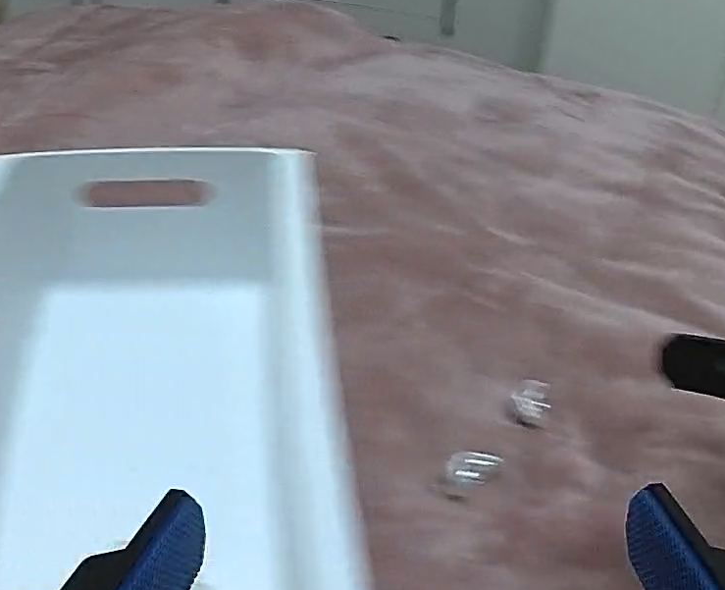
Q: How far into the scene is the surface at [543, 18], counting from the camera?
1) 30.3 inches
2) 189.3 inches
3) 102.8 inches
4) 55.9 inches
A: 4)
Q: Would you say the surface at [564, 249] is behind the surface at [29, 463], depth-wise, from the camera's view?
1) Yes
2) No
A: 1)
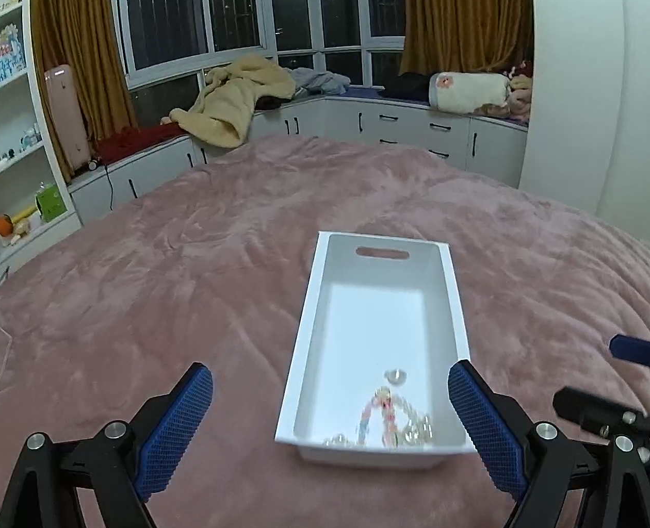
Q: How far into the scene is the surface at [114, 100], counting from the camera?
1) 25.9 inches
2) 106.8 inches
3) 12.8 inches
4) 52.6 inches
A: 4)
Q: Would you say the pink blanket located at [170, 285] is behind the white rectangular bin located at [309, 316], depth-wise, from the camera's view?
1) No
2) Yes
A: 2)
